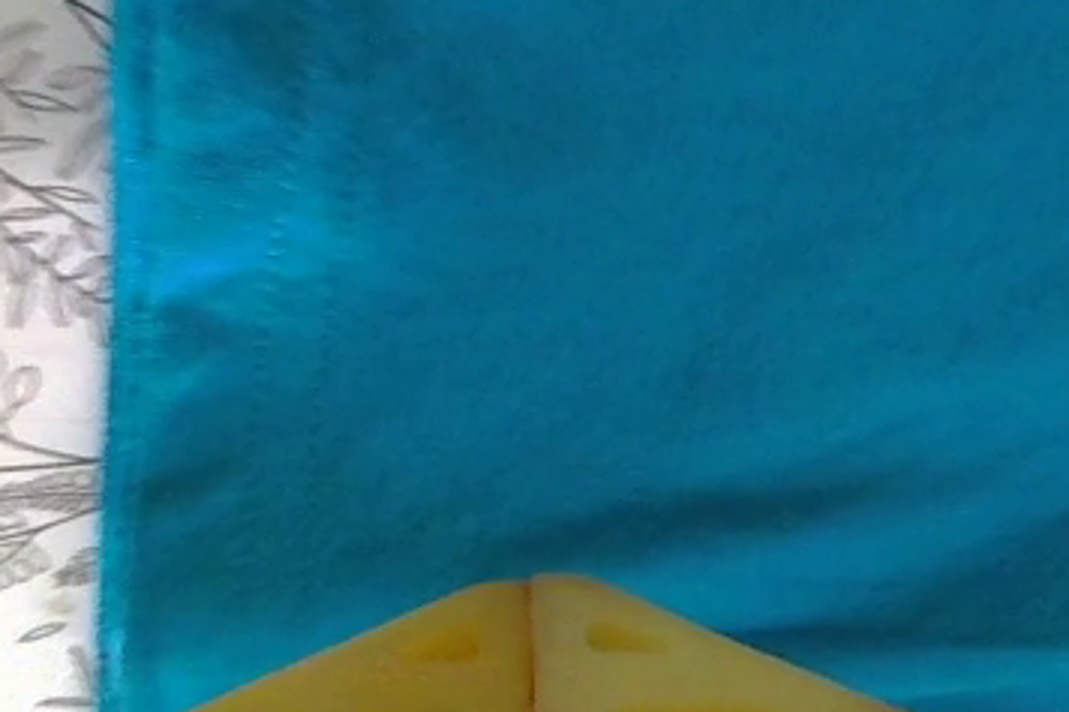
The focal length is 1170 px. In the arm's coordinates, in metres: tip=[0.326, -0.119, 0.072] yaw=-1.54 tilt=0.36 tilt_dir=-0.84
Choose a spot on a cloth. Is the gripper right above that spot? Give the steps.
Cloth: at (803, 91)
Spot straight below the gripper: (415, 410)
Error right in the image ≈ 0.047 m
Error up in the image ≈ 0.037 m
Image right, in the arm's axes = (cos(yaw), sin(yaw)) = (cos(-1.54), sin(-1.54)) = (0.031, -1.000)
Image up, in the arm's axes = (-sin(yaw), cos(yaw)) = (1.000, 0.031)
Move = error right × image right + error up × image up = 0.047 × (0.031, -1.000) + 0.037 × (1.000, 0.031) = (0.038, -0.046) m
Target = tip + move = (0.326, -0.119) + (0.038, -0.046) = (0.364, -0.165) m
Length of the move = √(0.038² + (-0.046)²) = 0.060 m
Lined up (within 0.02 m)? 0.060 ≥ 0.02, so no
